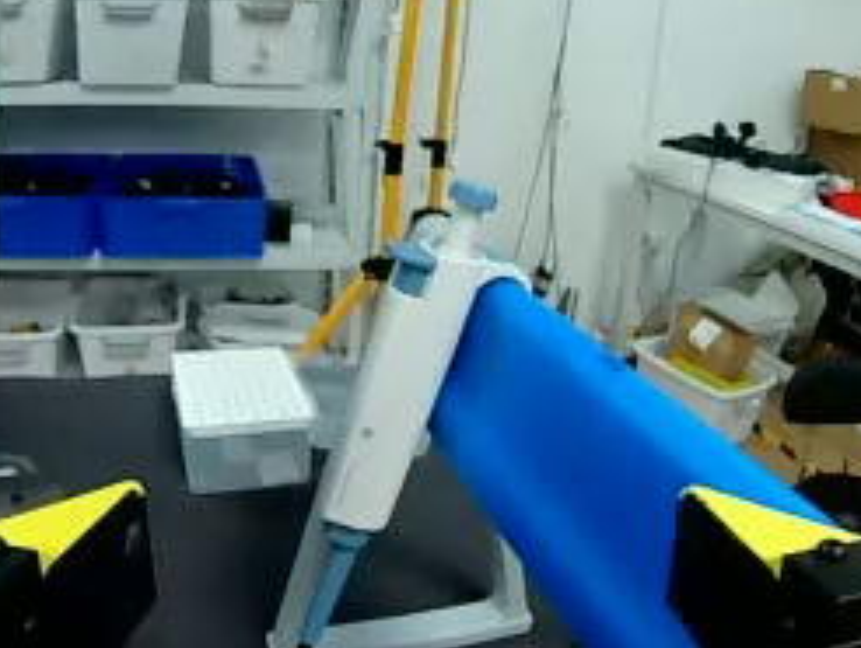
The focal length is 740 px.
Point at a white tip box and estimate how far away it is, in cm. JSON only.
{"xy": [236, 411], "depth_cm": 54.9}
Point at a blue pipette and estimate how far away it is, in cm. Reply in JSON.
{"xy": [400, 383], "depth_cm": 27.1}
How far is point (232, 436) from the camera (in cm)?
53.8
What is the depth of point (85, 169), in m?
2.05
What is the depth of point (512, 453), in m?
0.23
